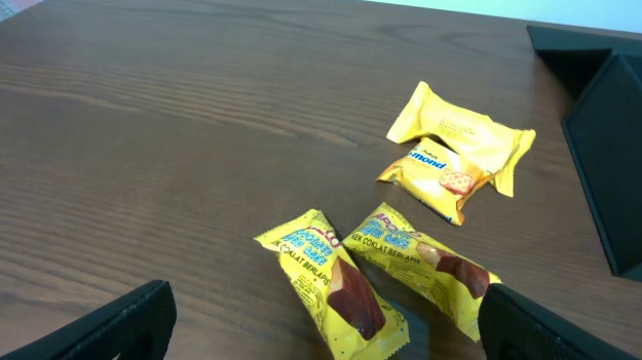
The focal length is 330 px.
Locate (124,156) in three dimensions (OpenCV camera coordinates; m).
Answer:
(-0.176, -0.021, 0.300)

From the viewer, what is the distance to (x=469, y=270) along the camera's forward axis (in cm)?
19.6

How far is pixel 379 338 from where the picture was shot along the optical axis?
0.174 m

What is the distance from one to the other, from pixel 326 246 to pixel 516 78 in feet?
1.136

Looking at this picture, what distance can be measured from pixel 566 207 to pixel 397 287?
0.552 ft

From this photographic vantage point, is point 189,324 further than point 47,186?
No

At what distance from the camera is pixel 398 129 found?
1.042 feet

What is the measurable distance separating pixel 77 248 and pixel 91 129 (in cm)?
13.8

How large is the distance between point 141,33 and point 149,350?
486 mm

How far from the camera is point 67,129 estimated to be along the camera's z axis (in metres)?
0.322

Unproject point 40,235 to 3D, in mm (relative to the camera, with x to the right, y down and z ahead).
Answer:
(-206, 41, 245)

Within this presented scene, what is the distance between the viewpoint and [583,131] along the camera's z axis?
1.009 ft

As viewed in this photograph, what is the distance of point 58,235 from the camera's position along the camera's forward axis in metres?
0.245

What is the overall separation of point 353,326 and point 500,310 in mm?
106

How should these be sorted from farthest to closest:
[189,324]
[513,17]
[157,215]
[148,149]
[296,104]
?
[513,17]
[296,104]
[148,149]
[157,215]
[189,324]

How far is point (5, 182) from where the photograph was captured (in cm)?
27.7

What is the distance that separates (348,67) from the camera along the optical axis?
0.408 m

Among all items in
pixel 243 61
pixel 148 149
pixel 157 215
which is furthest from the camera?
pixel 243 61

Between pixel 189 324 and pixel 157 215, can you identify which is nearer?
pixel 189 324

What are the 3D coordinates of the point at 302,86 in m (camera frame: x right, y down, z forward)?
(-0.021, -0.106, 0.379)

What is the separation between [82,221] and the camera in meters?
0.254

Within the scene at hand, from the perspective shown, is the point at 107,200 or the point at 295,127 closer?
the point at 107,200

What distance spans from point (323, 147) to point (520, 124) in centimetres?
21.0
